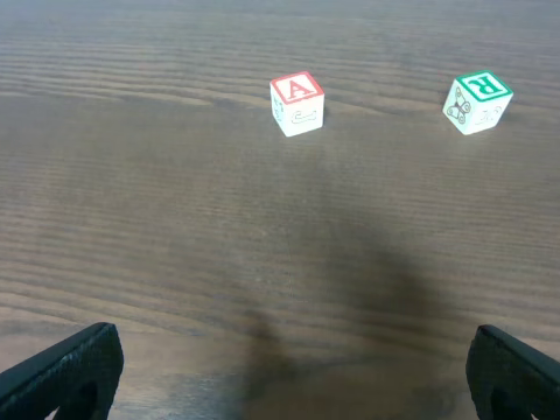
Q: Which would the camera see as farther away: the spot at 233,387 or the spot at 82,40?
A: the spot at 82,40
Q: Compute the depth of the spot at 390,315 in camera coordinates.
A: 0.20 m
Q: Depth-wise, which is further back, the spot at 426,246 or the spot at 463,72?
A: the spot at 463,72
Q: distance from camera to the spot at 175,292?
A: 0.21 m
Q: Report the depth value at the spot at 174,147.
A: 0.27 m
